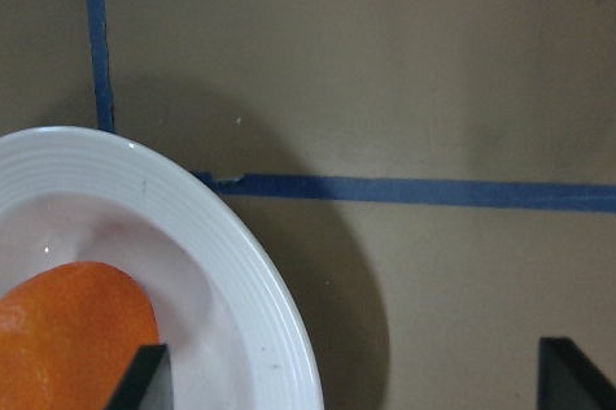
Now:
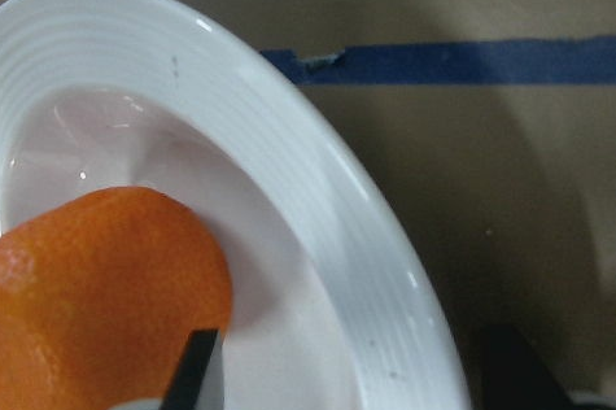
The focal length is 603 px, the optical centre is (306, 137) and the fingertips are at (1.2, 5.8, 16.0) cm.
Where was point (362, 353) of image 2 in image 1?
[256, 356]
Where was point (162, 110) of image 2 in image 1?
[124, 211]
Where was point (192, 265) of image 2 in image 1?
[137, 313]
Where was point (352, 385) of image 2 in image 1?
[244, 385]
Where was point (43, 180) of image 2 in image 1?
[5, 257]
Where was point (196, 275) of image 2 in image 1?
[140, 320]
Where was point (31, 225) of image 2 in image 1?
[28, 288]
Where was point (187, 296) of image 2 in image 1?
[135, 334]
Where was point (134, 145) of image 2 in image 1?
[84, 233]
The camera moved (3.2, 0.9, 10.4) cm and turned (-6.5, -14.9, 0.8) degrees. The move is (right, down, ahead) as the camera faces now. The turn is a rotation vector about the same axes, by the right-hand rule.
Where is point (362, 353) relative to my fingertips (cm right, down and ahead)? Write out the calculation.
Match in image 1: (256, 356)
Lens distortion: small
With the camera's turn undone = (256, 356) rotated by (6.5, 14.9, -0.8) degrees = (416, 283)
Parallax in y = 283 − 353 = -70 px
Pixels from centre = 283 − 137 = 146 px
Depth = (focal length × move down − pixels from centre × move ahead) / parallax = (603 × 0.9 − 146 × 10.4) / (-70) = (542.7 − 1518.4) / (-70) = -975.7 / (-70) = 13.9 cm
Right of the camera = (x − centre x) × depth / focal length = (362 − 306) × 13.9 / 603 = 1.3 cm
Down from the camera = (y − centre y) × depth / focal length = (353 − 137) × 13.9 / 603 = 5.0 cm
Offset = (right, down, depth) − fingertips = (1.3, 5.0, 13.9) − (1.2, 5.8, 16.0) = (0.1, -0.8, -2.1) cm
Between the fingers? yes
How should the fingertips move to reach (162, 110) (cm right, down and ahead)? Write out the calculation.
Match in image 1: (124, 211)
Lens distortion: small
With the camera's turn undone = (124, 211) rotated by (6.5, 14.9, -0.8) degrees = (287, 142)
Parallax in x = 287 − 162 = 125 px
Pixels from centre = 287 − 306 = -19 px
Depth = (focal length × move right − pixels from centre × move ahead) / parallax = (603 × 3.2 − (-19) × 10.4) / 125 = (1929.6 − (-197.6)) / 125 = 2127.2 / 125 = 17.0 cm
Right of the camera = (x − centre x) × depth / focal length = (162 − 306) × 17.0 / 603 = -4.1 cm
Down from the camera = (y − centre y) × depth / focal length = (110 − 137) × 17.0 / 603 = -0.8 cm
Offset = (right, down, depth) − fingertips = (-4.1, -0.8, 17.0) − (1.2, 5.8, 16.0) = (-5.3, -6.6, 1.0) cm
Between the fingers? no
